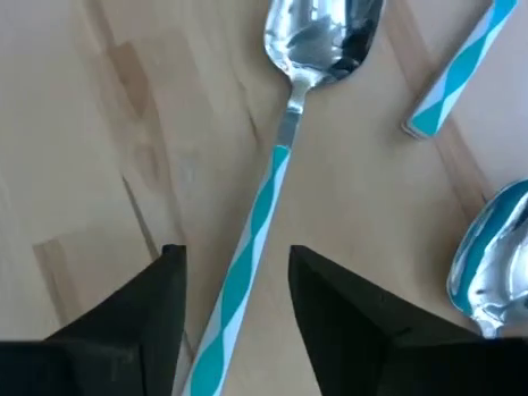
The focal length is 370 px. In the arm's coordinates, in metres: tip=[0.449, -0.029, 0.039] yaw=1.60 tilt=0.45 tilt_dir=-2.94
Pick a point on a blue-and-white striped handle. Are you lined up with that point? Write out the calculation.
Blue-and-white striped handle: at (424, 124)
Spot straight below the gripper: (246, 259)
Gap right in the picture ≈ 0.066 m
Gap up in the picture ≈ 0.049 m
Picture right, in the arm's axes = (cos(yaw), sin(yaw)) = (cos(1.60), sin(1.60)) = (-0.029, 1.000)
Picture up, in the arm's axes = (-sin(yaw), cos(yaw)) = (-1.000, -0.029)
Move = gap right × picture right + gap up × picture up = 0.066 × (-0.029, 1.000) + 0.049 × (-1.000, -0.029) = (-0.051, 0.065) m
New position = tip + move = (0.449, -0.029) + (-0.051, 0.065) = (0.398, 0.036) m
Distance to move = √((-0.051)² + 0.065²) = 0.083 m
Lined up (within 0.02 m)? 0.083 ≥ 0.02, so no
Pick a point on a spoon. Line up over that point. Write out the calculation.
Spoon: at (517, 250)
Spot straight below the gripper: (246, 259)
Gap right in the picture ≈ 0.094 m
Gap up in the picture ≈ 0.003 m
Picture right, in the arm's axes = (cos(yaw), sin(yaw)) = (cos(1.60), sin(1.60)) = (-0.029, 1.000)
Picture up, in the arm's axes = (-sin(yaw), cos(yaw)) = (-1.000, -0.029)
Move = gap right × picture right + gap up × picture up = 0.094 × (-0.029, 1.000) + 0.003 × (-1.000, -0.029) = (-0.006, 0.094) m
New position = tip + move = (0.449, -0.029) + (-0.006, 0.094) = (0.443, 0.065) m
Distance to move = √((-0.006)² + 0.094²) = 0.094 m
Already lined up (within 0.02 m)? 0.094 ≥ 0.02, so no
